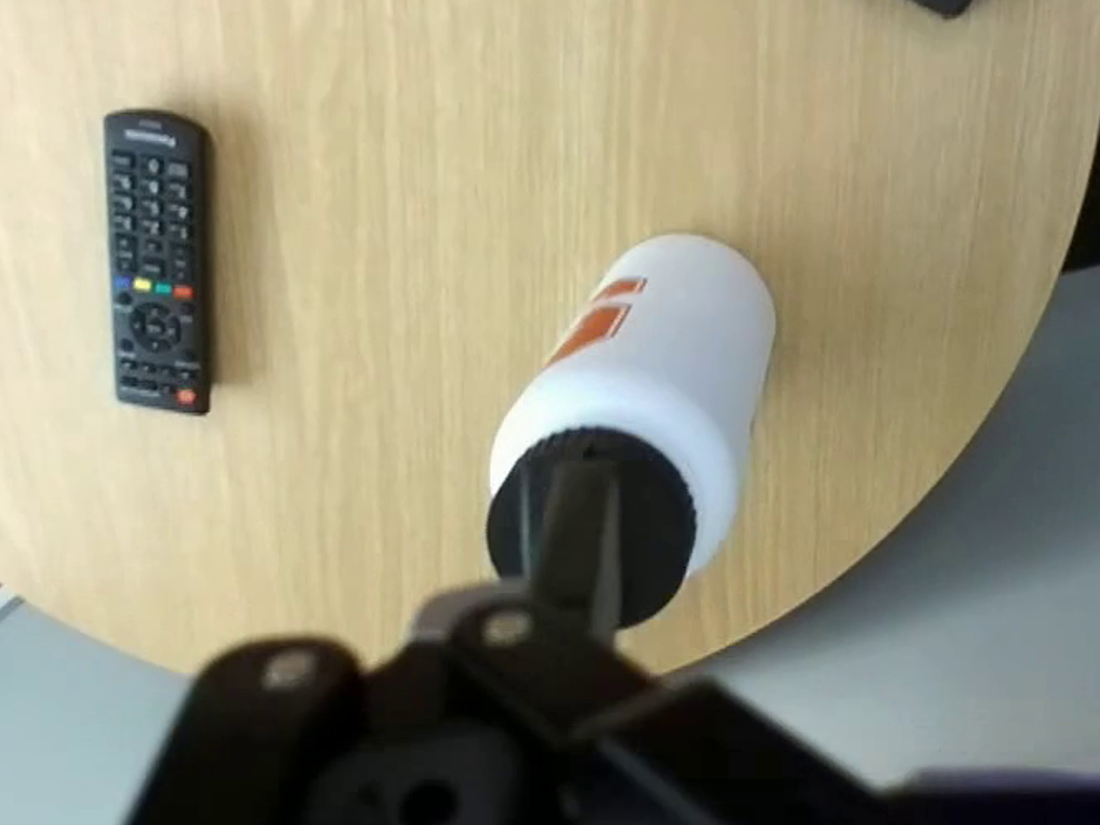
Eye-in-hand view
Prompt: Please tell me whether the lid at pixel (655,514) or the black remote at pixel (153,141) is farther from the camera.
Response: black remote

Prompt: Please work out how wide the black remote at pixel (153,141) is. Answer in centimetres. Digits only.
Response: 4.7

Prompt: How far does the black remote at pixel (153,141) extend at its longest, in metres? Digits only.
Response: 0.153

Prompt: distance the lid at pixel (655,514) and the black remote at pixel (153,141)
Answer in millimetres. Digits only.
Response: 363

